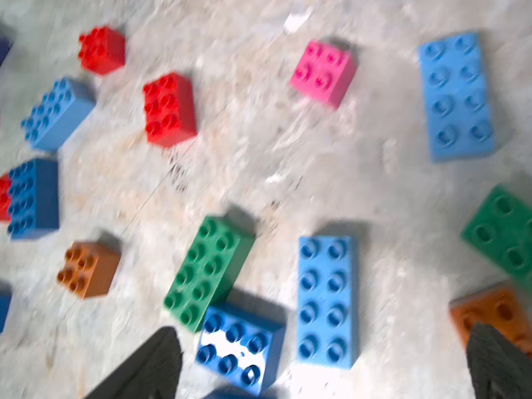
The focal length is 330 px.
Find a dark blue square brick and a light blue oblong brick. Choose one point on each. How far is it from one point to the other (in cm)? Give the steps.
Dark blue square brick: pixel (237, 344), depth: about 19.4 cm
Light blue oblong brick: pixel (326, 302), depth: about 18.1 cm
Difference across the image: about 6.0 cm
Depth difference = 19.4 - 18.1 = 1.3 cm
Distance = sqrt(difference across the image^2 + depth difference^2) = sqrt(6.0^2 + 1.3^2) = 6.1 cm
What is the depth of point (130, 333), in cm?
24.0
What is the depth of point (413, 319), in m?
0.184
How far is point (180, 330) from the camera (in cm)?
22.8
